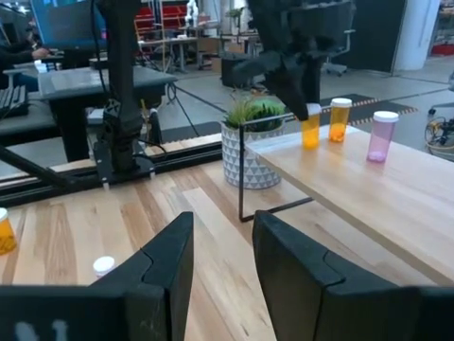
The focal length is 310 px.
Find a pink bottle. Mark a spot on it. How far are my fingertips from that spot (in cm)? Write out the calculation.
Where the fingertips would meet: at (227, 224), depth ≈ 10.9 cm
Pink bottle: at (385, 117), depth ≈ 37.4 cm
Forward = object depth − fingertip depth = 37.4 − 10.9 = 26.5 cm
Right of the fingertips ≈ 21.9 cm
Down from the fingertips ≈ -8.5 cm
Distance = √(forward² + right² + down²) = √(26.5² + 21.9² + (-8.5)²) = 35.4 cm
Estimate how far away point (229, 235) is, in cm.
51.8
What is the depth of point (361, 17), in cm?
531.1
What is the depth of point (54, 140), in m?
1.042
